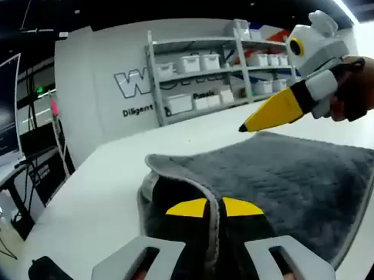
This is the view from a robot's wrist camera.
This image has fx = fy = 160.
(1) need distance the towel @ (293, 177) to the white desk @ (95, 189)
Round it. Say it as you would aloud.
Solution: Forty-two centimetres.
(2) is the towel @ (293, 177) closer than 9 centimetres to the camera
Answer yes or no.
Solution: No.
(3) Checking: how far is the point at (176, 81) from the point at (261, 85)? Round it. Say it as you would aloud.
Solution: One hundred seventy-three centimetres.
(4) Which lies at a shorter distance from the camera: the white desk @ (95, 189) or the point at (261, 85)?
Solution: The white desk @ (95, 189).
